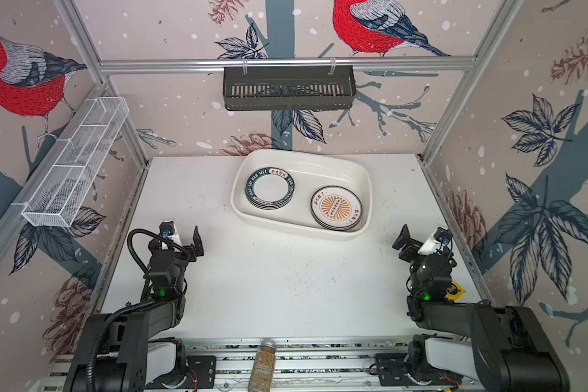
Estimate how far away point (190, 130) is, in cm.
117.7
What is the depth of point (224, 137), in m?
1.204
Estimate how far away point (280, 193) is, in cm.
108.5
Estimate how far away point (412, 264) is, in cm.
78.1
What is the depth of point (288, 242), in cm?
98.6
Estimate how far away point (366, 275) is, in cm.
92.1
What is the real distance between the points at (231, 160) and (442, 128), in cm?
83.8
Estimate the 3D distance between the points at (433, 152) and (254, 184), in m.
0.749
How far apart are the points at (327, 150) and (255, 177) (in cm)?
34.4
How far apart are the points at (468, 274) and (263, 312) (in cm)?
64.9
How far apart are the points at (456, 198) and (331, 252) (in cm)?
52.0
